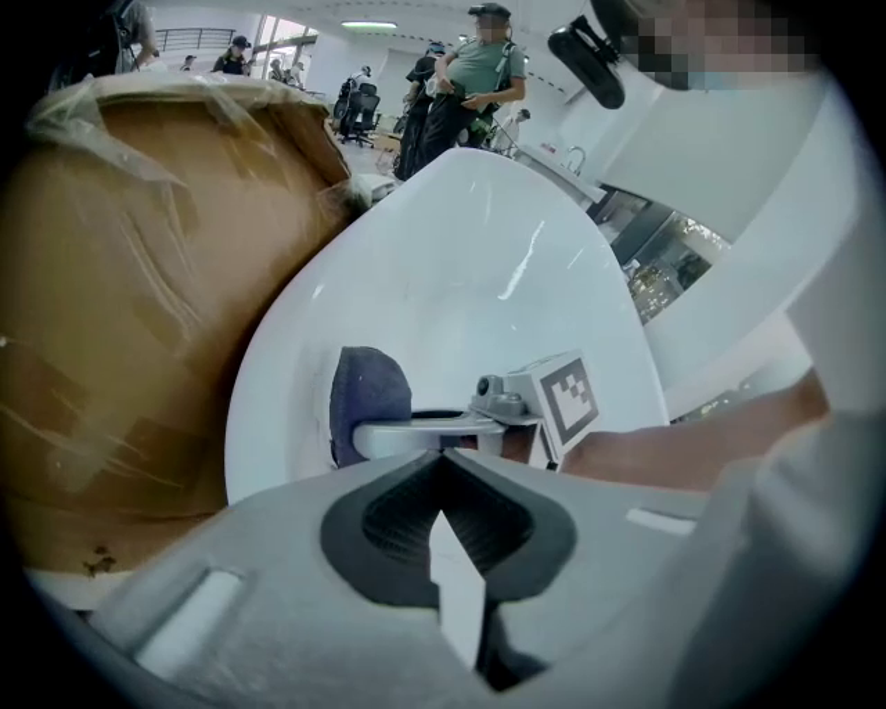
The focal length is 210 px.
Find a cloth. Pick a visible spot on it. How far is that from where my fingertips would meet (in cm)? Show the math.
Where the fingertips would meet: at (457, 448), depth ≈ 11.0 cm
Cloth: at (367, 395), depth ≈ 15.0 cm
Forward = object depth - fingertip depth = 15.0 - 11.0 = 4.0 cm
Right of the fingertips ≈ -6.4 cm
Down from the fingertips ≈ -2.1 cm
Distance = sqrt(forward^2 + right^2 + down^2) = sqrt(4.0^2 + (-6.4)^2 + (-2.1)^2) = 7.8 cm
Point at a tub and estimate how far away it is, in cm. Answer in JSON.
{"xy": [457, 279], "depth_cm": 84.9}
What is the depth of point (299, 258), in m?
0.161
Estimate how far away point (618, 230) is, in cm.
101.5
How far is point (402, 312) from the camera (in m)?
0.525
